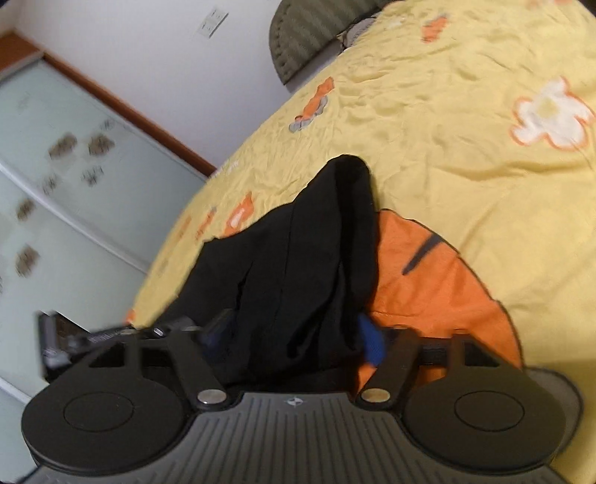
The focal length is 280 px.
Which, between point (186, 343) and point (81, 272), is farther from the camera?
point (81, 272)

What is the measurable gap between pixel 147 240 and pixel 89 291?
0.401 metres

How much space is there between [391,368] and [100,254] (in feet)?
4.173

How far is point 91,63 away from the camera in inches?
43.49

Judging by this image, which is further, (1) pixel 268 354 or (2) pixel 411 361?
(1) pixel 268 354

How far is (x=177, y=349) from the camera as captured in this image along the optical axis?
0.077 meters

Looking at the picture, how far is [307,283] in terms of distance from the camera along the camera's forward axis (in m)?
0.150

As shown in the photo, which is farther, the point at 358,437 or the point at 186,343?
the point at 186,343

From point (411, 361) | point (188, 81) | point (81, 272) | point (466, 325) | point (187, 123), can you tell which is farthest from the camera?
point (187, 123)

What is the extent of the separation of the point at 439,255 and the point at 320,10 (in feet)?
4.461

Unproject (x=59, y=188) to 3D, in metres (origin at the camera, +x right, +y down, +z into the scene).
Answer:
(-1.096, -0.288, 0.930)

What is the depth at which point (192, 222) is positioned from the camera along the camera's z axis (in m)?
0.730

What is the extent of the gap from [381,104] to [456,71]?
0.315ft

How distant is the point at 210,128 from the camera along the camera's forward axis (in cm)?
151.4

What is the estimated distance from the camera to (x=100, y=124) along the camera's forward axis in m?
1.228

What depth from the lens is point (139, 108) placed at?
140.2cm

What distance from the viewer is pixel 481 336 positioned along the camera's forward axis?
0.297ft

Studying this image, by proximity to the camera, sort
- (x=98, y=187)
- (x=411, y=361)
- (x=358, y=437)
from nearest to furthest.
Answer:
(x=358, y=437) < (x=411, y=361) < (x=98, y=187)

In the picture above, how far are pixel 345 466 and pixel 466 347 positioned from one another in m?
0.063

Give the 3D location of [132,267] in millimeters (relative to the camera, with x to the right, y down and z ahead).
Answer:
(-723, 79, 1091)

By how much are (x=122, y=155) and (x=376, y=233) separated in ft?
5.307

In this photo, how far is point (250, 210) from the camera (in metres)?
0.390

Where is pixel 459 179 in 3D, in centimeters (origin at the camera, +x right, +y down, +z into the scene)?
(9.6, -4.1, 13.9)
